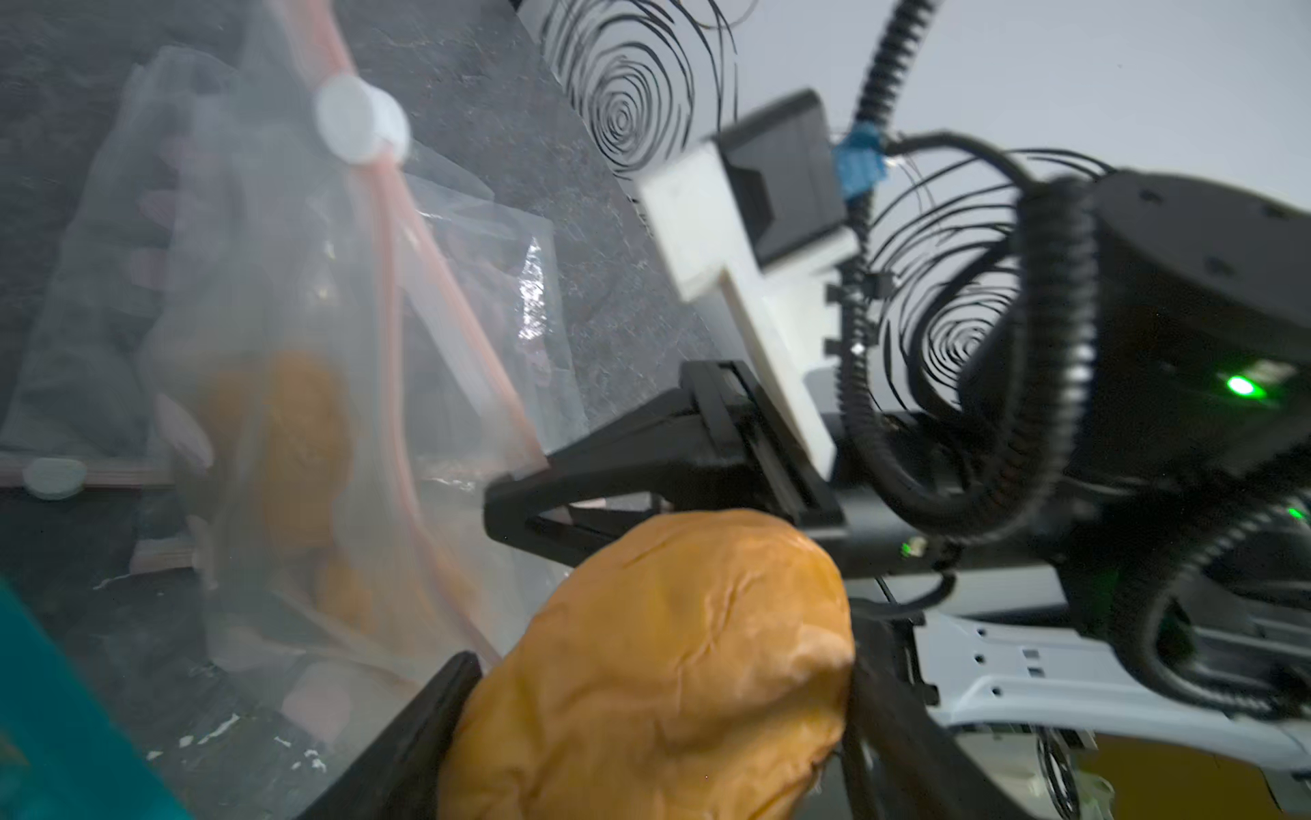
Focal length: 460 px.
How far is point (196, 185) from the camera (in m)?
0.261
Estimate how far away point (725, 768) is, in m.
0.073
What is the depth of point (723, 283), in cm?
11.2
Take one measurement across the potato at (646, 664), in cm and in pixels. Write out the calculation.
Physical size ~ 6.3 cm
Edges: (501, 664), (853, 664)
Size in pixels = 853 - 501 = 352 px
